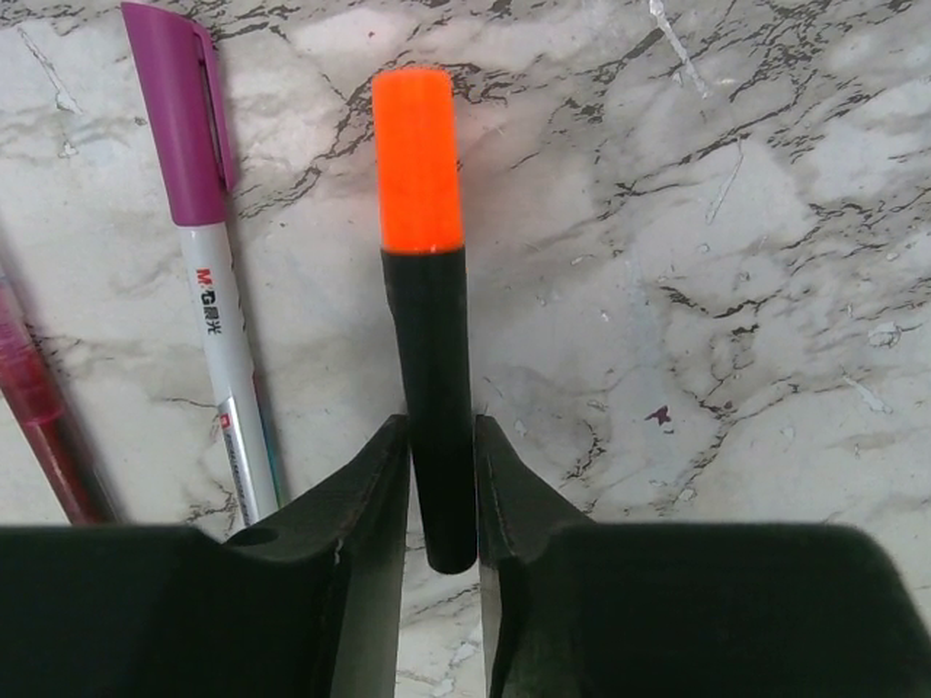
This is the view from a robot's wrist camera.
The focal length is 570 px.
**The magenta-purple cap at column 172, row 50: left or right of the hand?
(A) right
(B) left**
B

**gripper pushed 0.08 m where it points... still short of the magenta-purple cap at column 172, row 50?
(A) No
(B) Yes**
A

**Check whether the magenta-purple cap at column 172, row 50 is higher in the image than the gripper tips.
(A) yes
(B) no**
A

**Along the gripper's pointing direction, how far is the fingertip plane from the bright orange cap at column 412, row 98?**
0.017 m

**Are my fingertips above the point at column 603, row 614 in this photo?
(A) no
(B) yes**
B

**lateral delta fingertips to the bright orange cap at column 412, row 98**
left by 0.003 m

